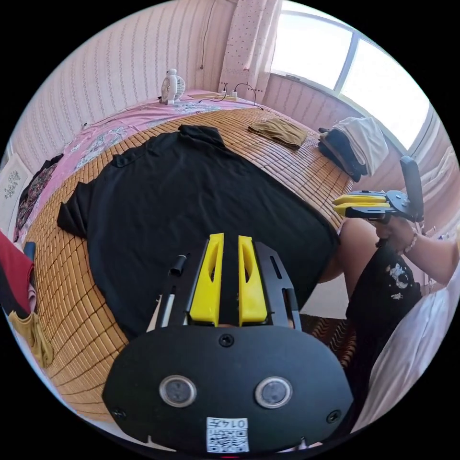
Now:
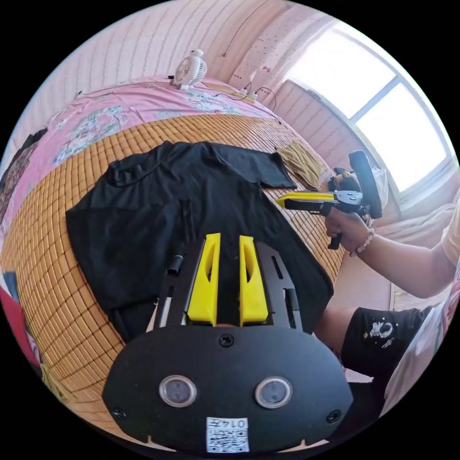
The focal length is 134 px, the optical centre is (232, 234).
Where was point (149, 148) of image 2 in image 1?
[141, 143]
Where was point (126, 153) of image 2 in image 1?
[125, 149]
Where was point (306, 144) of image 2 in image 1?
[292, 121]
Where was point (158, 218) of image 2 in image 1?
[142, 178]
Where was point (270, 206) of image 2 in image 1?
[236, 158]
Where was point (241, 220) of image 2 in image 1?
[207, 169]
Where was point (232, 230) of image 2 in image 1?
[197, 176]
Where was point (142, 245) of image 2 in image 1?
[127, 194]
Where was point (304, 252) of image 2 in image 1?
[282, 190]
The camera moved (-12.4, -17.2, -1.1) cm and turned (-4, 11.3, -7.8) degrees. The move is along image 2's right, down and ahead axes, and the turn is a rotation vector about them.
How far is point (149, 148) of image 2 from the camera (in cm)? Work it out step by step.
Same point in image 1: (141, 143)
Lens distortion: too large to triangulate
Estimated depth: about 28.6 cm
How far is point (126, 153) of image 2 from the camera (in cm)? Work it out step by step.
Same point in image 1: (125, 149)
Lens distortion: too large to triangulate
Estimated depth: about 25.7 cm
